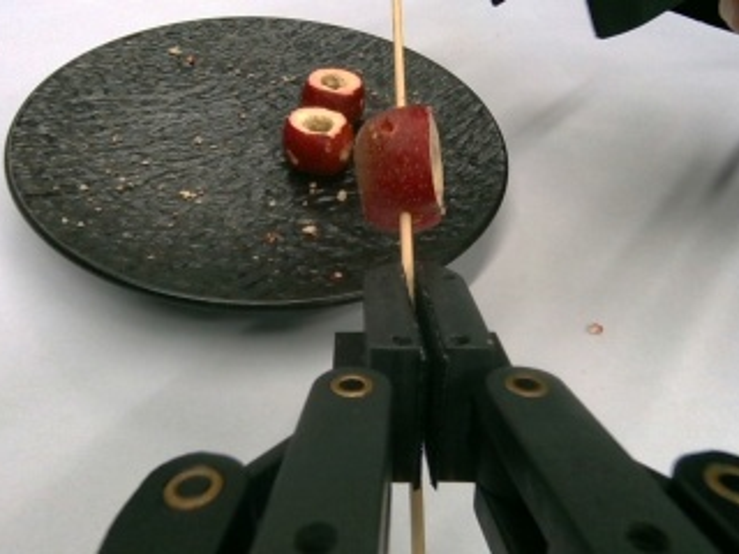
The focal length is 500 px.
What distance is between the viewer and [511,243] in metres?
0.222

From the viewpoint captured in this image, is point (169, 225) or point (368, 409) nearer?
point (368, 409)

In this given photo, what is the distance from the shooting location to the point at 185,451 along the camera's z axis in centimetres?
14.6

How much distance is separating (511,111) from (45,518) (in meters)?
0.286

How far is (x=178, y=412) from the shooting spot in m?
0.153

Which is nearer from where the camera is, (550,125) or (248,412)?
(248,412)

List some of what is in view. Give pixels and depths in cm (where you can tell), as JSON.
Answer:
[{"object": "small red crumb", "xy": [594, 326], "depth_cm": 19.5}, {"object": "black plate", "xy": [135, 148], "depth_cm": 21.3}, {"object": "thin wooden skewer", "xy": [398, 58]}]

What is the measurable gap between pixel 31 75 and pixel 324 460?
0.303 metres

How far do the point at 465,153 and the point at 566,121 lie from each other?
10.3 centimetres

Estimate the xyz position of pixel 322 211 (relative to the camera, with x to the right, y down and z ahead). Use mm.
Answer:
(-19, -27, 205)

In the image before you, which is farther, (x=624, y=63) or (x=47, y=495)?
(x=624, y=63)

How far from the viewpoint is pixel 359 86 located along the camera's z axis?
23.8cm

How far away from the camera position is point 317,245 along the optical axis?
18.7 cm

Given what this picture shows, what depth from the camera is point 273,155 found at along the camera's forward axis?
0.746 ft

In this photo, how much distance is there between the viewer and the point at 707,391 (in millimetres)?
182

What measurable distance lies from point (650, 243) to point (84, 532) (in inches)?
9.56

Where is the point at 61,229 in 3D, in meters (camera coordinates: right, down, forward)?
(-0.104, -0.016, 0.165)

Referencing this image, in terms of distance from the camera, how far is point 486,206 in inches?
7.94
